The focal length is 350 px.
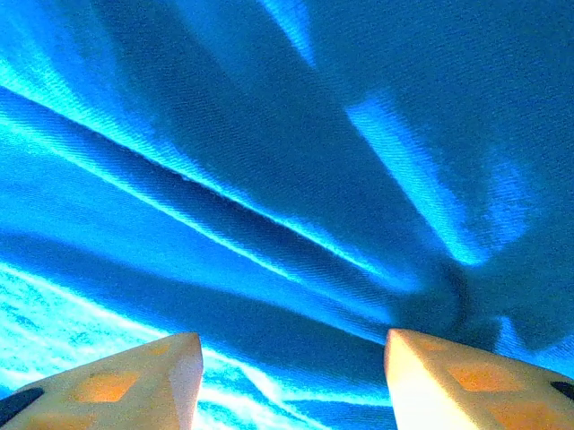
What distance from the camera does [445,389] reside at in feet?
0.203

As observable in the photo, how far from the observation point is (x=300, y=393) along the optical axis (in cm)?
11.8

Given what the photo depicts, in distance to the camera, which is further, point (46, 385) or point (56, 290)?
point (56, 290)

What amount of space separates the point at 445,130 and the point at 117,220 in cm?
9.8

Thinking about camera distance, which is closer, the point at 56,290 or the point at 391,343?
the point at 391,343

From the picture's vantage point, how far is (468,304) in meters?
0.088

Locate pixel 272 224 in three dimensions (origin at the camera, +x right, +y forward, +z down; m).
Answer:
(-0.005, 0.096, 0.003)

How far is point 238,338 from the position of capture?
0.396 feet

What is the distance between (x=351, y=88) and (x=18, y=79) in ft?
0.255

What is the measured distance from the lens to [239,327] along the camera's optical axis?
0.391ft

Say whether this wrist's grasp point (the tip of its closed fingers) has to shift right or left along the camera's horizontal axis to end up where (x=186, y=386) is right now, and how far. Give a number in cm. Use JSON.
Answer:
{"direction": "left", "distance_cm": 2.5}

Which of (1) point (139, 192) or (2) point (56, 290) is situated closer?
(1) point (139, 192)

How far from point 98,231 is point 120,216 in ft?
0.052

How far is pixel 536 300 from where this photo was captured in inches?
3.14

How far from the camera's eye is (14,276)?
151 millimetres

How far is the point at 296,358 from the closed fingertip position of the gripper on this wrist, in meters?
0.025

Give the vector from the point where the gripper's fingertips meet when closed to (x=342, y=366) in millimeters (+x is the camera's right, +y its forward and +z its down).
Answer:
(15, 16, 12)

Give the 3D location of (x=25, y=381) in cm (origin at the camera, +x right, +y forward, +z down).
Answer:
(-16.3, 21.4, 10.3)

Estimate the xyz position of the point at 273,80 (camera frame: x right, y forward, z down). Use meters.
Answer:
(-0.003, 0.073, -0.028)

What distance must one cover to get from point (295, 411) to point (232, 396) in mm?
28

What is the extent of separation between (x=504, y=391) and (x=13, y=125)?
0.135 metres

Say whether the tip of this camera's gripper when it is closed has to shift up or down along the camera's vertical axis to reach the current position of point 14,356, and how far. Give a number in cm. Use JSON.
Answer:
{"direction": "down", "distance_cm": 4.6}

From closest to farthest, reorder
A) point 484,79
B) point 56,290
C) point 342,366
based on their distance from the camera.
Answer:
point 484,79
point 342,366
point 56,290

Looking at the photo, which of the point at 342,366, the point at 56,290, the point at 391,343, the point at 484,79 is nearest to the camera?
the point at 484,79

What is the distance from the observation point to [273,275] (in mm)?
106

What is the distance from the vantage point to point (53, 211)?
121 mm

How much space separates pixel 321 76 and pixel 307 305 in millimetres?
67
